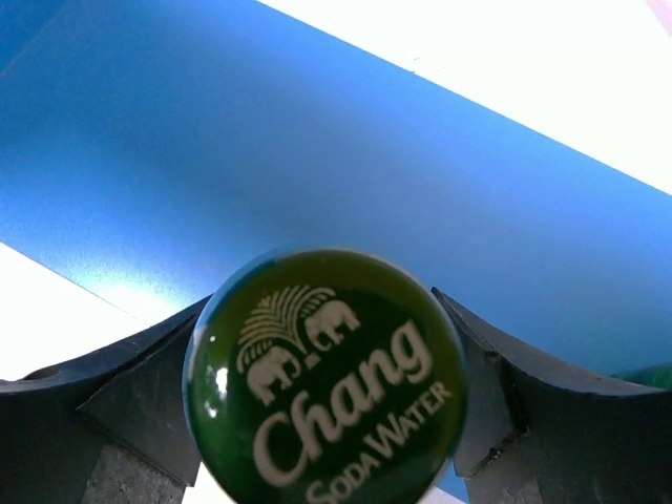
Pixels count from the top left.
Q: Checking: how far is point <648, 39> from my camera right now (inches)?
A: 10.6 inches
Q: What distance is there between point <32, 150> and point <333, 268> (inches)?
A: 8.7 inches
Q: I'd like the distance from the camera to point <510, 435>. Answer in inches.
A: 2.8 inches
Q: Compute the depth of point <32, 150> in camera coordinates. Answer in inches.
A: 8.7 inches
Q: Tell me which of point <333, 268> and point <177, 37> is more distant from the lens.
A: Point <177, 37>
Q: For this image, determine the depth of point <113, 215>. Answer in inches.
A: 8.4 inches
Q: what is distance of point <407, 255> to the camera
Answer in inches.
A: 8.4 inches
